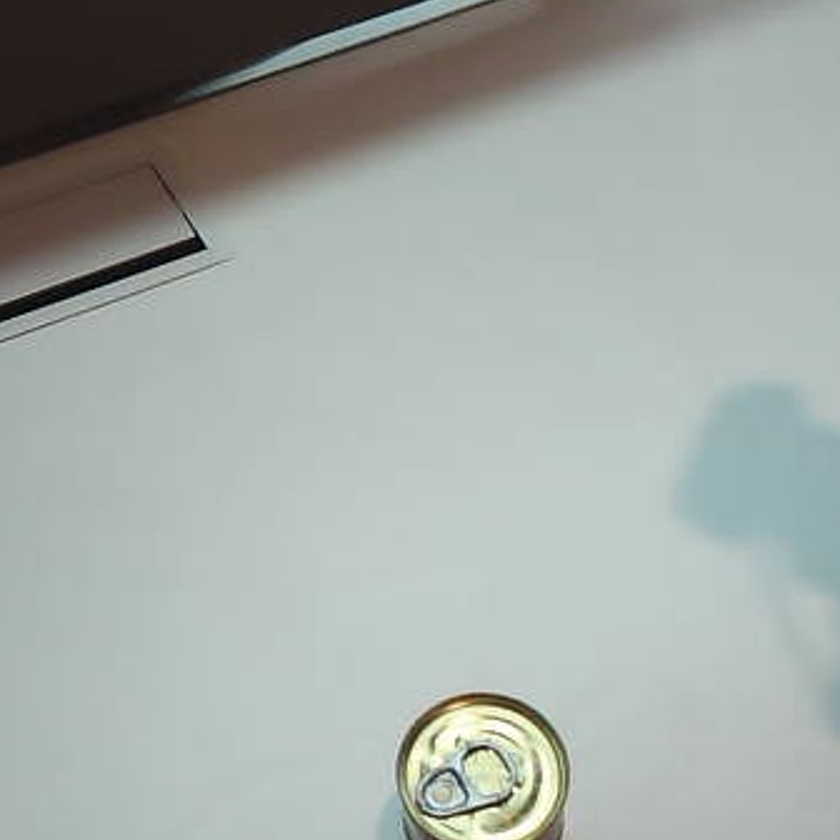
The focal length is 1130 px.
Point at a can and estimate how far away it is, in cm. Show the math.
Position in the image: (481, 773)
Endpoints: (403, 810), (563, 810)
Apparent span = 563 − 403 = 160 px
Real span ≈ 4.9 cm
Depth = focal length × real span / apparent span = 1130 × 4.9 / 160 = 34.6 cm
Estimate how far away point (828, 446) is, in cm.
52.2
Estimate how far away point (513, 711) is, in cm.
36.9
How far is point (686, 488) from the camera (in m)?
0.51
